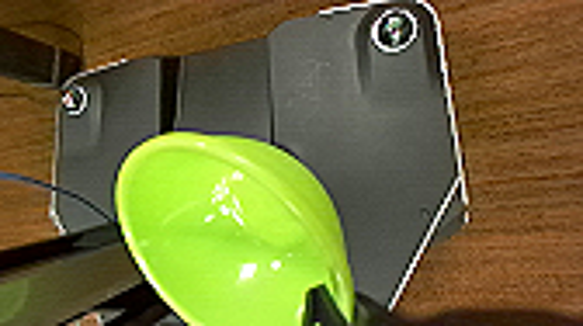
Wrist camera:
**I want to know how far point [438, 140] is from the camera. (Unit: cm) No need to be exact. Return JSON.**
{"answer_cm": 38}

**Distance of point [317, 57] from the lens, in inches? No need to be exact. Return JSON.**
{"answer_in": 17}

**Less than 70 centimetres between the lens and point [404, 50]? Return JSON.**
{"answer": true}

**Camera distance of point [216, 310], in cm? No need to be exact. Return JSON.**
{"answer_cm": 15}

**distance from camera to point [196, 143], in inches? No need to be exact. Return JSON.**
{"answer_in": 5}

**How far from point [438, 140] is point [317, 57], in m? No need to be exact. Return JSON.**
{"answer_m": 0.20}

